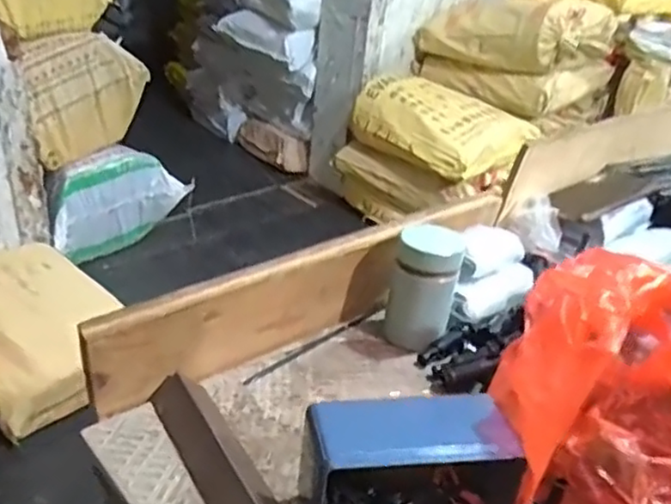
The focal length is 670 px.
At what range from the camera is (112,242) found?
2.532 m

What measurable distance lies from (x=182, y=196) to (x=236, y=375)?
2.052 meters

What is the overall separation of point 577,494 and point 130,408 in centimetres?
37.9

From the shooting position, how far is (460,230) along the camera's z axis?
0.807 meters

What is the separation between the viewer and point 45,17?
84.23 inches

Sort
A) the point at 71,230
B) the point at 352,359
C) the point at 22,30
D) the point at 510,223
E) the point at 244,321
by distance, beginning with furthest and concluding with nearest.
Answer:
the point at 71,230
the point at 22,30
the point at 510,223
the point at 352,359
the point at 244,321

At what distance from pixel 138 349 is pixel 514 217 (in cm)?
53.5

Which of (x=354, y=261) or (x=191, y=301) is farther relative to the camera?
(x=354, y=261)

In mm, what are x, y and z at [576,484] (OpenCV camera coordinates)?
(184, 181, 521)

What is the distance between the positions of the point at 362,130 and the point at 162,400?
240.0 centimetres

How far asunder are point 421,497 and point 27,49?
6.646 ft

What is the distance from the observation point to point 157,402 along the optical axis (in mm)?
582

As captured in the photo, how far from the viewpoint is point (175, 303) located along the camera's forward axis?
1.831 feet

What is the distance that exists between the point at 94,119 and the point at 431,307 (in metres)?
1.914

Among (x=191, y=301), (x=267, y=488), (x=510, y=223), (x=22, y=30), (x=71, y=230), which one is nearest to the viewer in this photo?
(x=267, y=488)

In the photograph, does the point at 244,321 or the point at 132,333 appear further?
the point at 244,321

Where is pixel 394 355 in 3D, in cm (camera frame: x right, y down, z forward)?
(6.0, 10.9, 69.7)

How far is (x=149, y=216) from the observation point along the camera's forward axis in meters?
2.577

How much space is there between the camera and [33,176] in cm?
219.4

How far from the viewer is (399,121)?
2853 millimetres

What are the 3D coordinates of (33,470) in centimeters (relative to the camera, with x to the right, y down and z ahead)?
(-77.4, 55.6, 161.2)

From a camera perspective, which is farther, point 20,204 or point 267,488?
point 20,204

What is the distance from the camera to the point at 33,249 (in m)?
2.013
